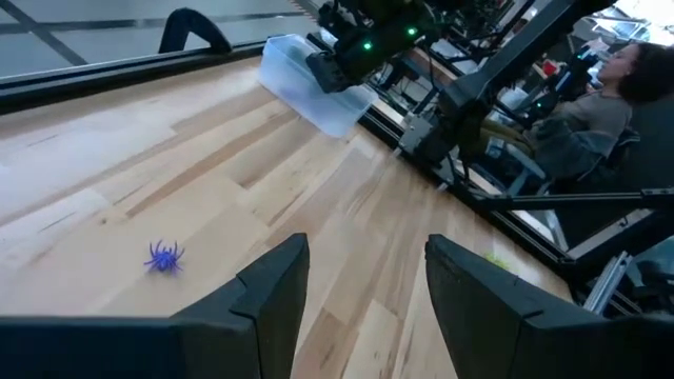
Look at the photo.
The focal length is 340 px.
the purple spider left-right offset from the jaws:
left 6.0 inches
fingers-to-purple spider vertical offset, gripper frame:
down 3.4 inches
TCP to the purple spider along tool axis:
5.7 inches
